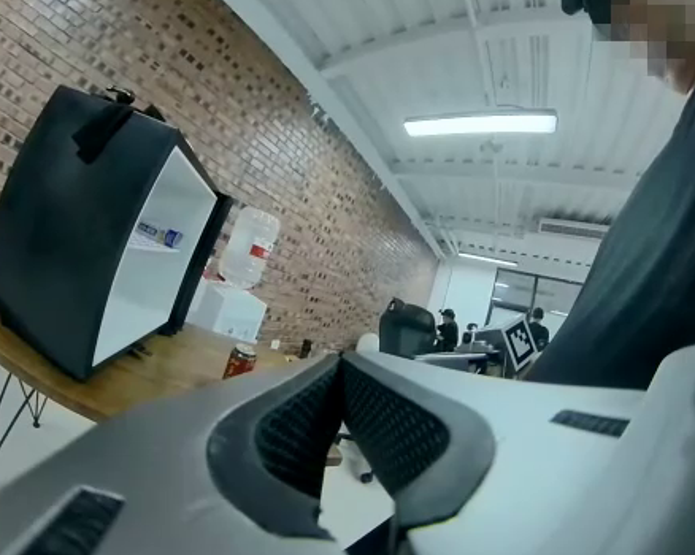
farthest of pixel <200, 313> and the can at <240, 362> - pixel <200, 313>
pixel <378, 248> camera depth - 3.2 m
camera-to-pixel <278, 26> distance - 1.2 m
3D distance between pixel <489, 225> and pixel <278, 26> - 4.2 m
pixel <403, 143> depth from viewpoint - 2.6 m
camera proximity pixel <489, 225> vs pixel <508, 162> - pixel <508, 162>
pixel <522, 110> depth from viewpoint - 1.2 m
